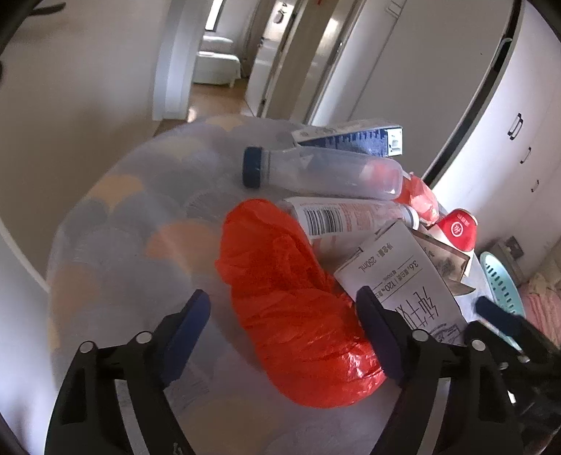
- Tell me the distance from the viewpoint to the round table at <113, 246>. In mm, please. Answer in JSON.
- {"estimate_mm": 137}
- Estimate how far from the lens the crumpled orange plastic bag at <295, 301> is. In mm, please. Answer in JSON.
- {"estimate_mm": 104}
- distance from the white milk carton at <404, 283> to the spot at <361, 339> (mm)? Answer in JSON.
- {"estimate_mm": 48}
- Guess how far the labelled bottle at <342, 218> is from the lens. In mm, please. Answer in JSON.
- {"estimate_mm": 160}
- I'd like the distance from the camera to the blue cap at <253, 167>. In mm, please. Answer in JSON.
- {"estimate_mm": 203}
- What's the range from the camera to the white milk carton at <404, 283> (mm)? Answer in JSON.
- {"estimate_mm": 121}
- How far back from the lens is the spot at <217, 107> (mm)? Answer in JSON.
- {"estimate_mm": 2404}
